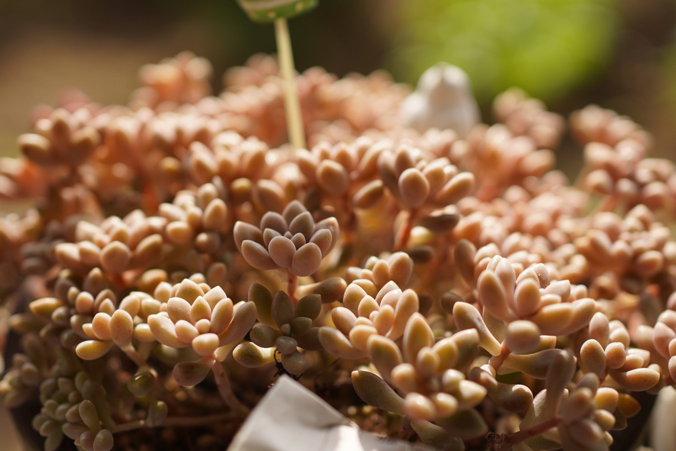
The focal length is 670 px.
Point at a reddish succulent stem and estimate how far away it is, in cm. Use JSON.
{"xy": [226, 388], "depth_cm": 17.0}
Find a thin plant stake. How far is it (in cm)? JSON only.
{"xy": [289, 84], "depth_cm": 22.1}
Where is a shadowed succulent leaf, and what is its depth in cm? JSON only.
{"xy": [377, 392], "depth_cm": 15.5}
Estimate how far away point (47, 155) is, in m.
0.212
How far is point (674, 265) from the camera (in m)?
0.200
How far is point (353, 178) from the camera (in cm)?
19.1
